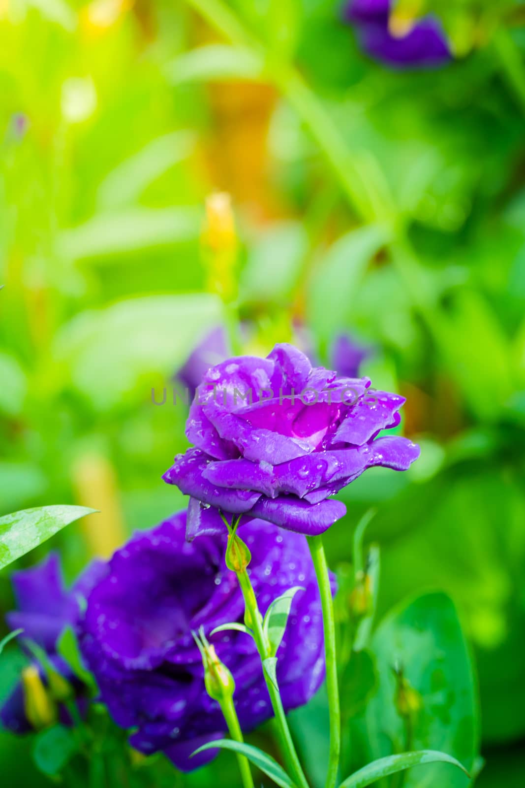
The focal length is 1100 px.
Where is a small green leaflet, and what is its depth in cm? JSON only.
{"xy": [279, 618], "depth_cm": 27.1}
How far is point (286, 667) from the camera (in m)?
0.285
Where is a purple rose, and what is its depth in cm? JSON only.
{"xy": [167, 644], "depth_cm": 29.1}
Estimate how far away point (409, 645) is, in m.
0.344
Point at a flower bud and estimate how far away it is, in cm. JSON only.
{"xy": [214, 671], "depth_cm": 25.7}
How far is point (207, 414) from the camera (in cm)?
25.1
